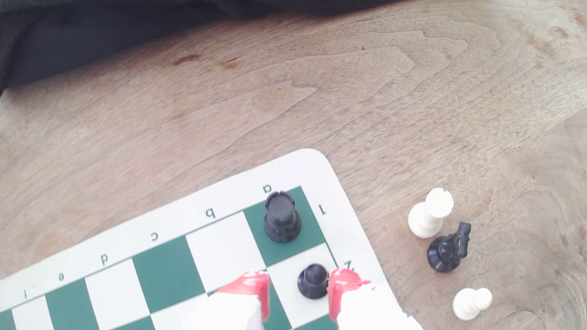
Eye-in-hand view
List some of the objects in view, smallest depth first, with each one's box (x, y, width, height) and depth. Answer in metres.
1. white chess pawn: [452, 288, 40, 33], 0.220 m
2. black chess pawn: [264, 192, 37, 51], 0.221 m
3. black chess pawn: [427, 222, 44, 50], 0.222 m
4. black chess pawn: [297, 264, 32, 35], 0.226 m
5. white chess pawn: [408, 188, 46, 51], 0.233 m

